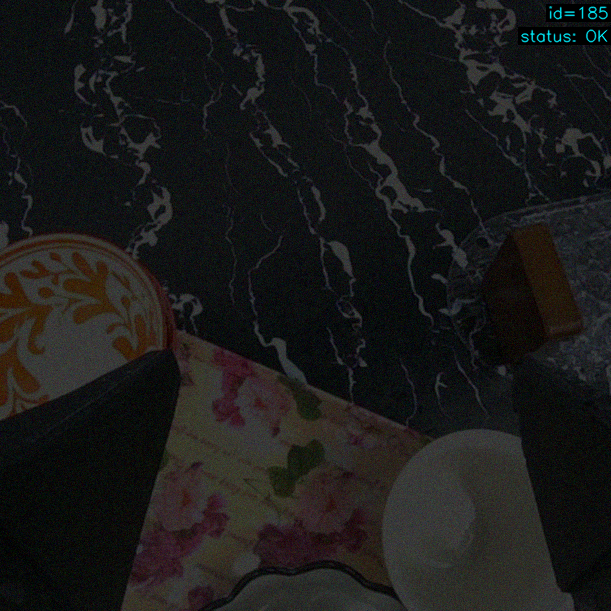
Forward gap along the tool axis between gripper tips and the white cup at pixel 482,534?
0.009 meters.
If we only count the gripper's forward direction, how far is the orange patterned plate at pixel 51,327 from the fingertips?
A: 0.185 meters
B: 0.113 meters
B
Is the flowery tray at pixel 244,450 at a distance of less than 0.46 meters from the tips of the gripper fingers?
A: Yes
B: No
A
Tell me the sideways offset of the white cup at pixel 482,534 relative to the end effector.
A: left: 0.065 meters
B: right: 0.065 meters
B
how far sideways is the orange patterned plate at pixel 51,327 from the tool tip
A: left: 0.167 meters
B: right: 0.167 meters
A
